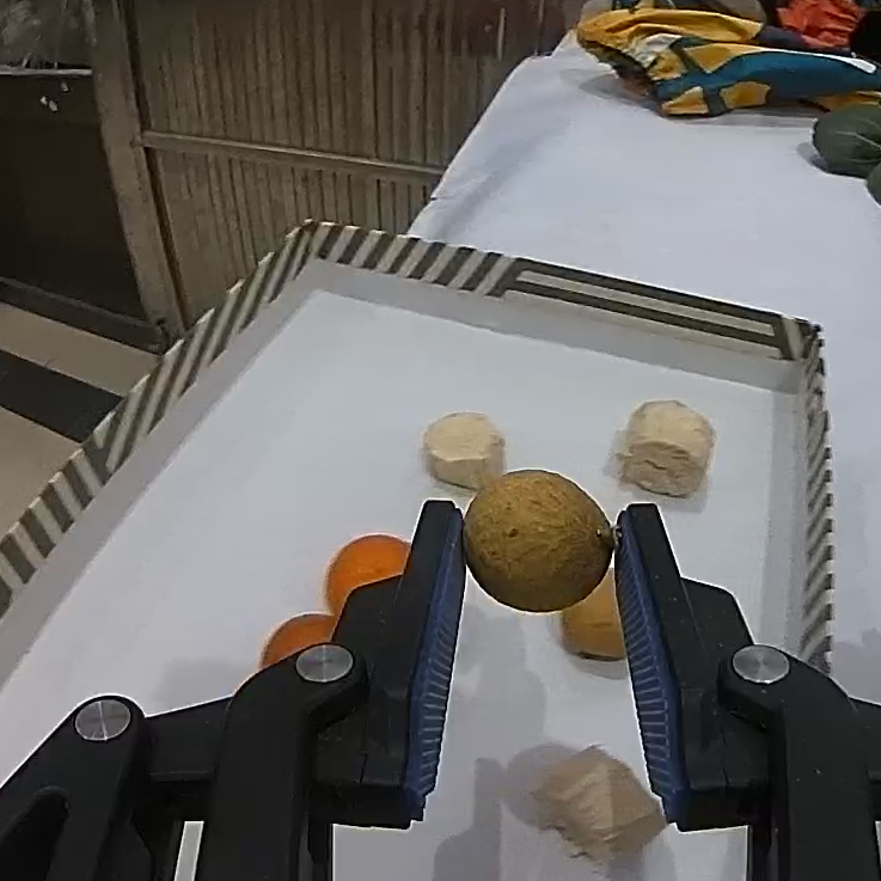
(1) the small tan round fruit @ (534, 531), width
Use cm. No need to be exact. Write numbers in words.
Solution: Two centimetres.
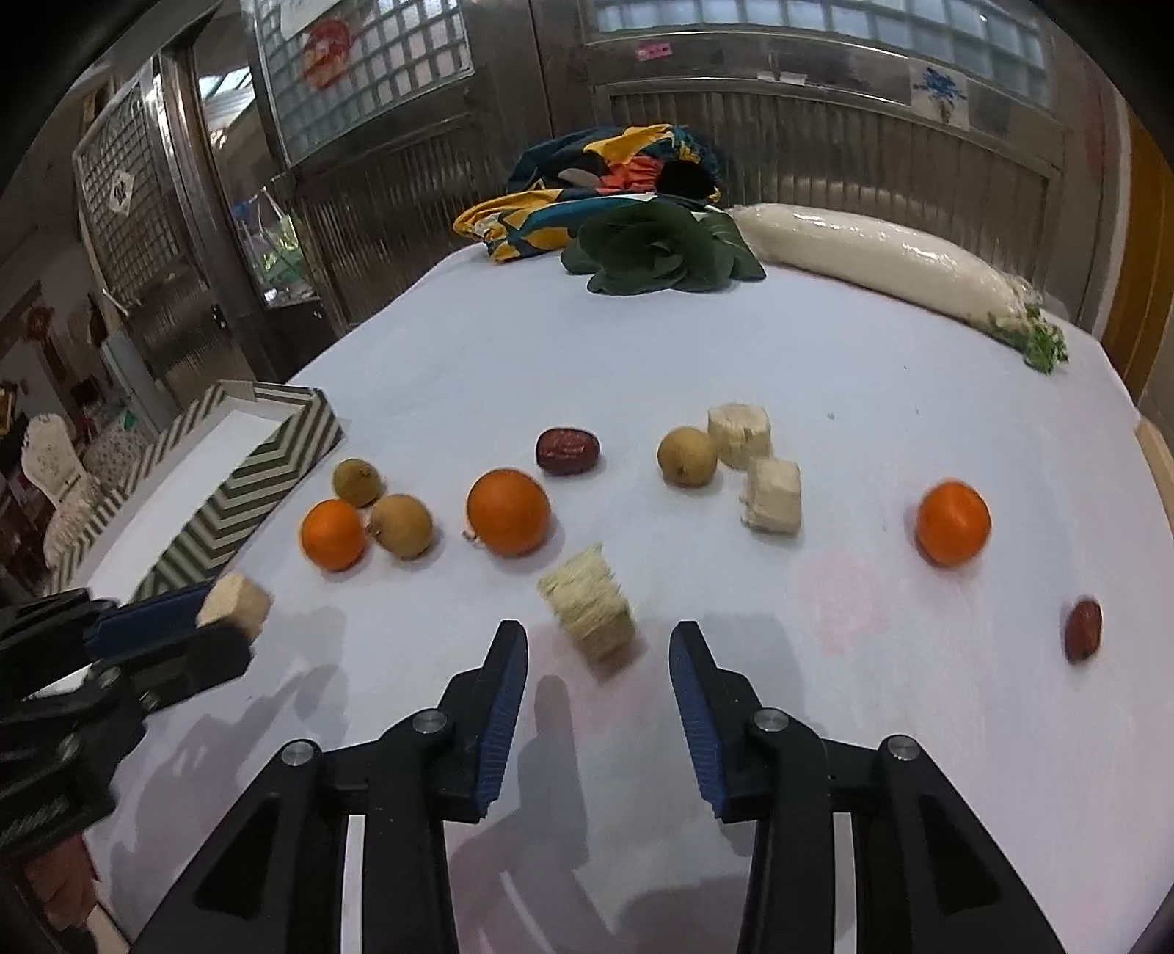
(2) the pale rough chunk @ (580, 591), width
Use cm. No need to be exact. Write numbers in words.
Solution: Two centimetres.
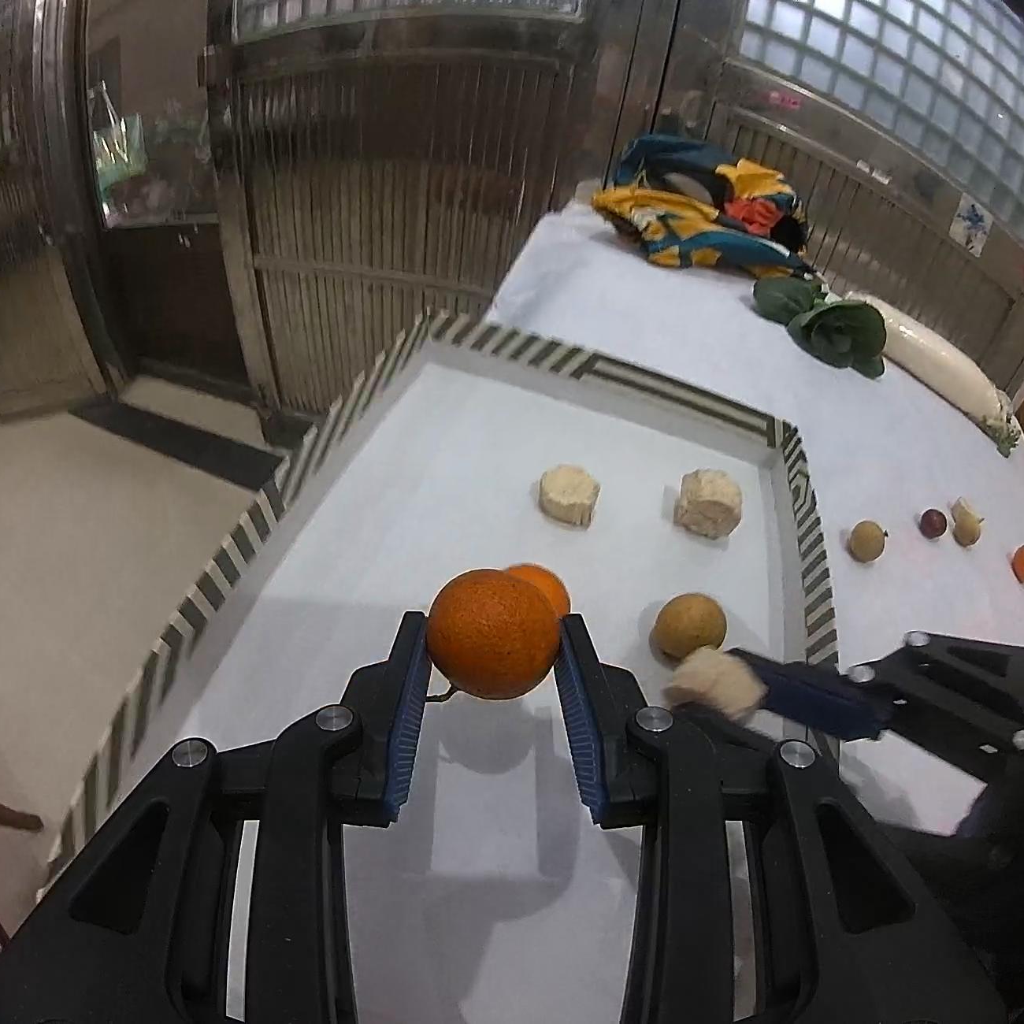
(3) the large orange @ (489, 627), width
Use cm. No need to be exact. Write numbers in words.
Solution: Three centimetres.
